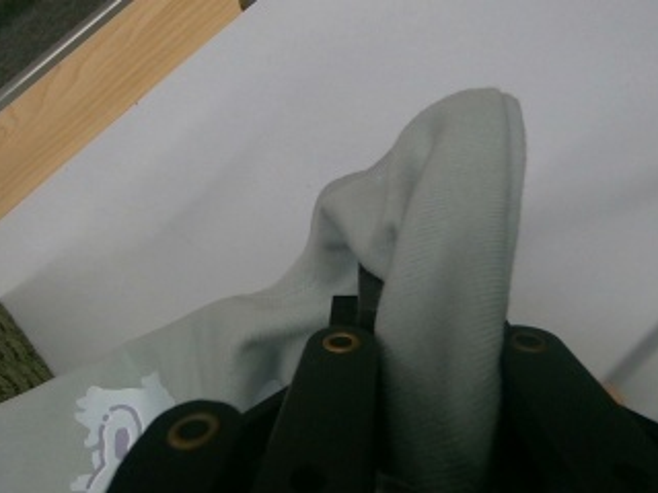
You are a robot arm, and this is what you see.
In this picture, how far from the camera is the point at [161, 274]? 35.0 centimetres
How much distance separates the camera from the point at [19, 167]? 39.1 centimetres
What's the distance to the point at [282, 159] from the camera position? 35.2 centimetres
